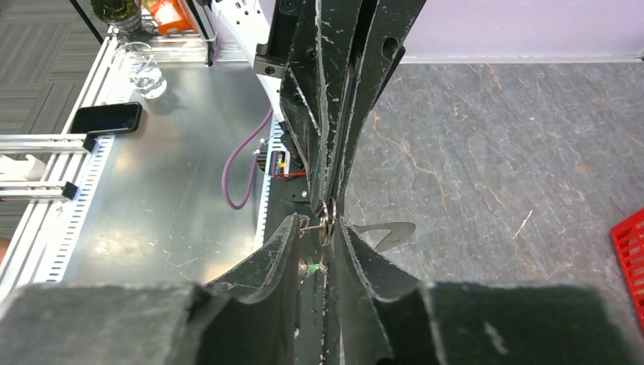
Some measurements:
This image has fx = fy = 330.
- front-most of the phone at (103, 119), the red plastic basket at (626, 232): The red plastic basket.
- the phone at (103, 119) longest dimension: 15.3 centimeters.
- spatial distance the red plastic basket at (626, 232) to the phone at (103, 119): 99.1 centimeters.
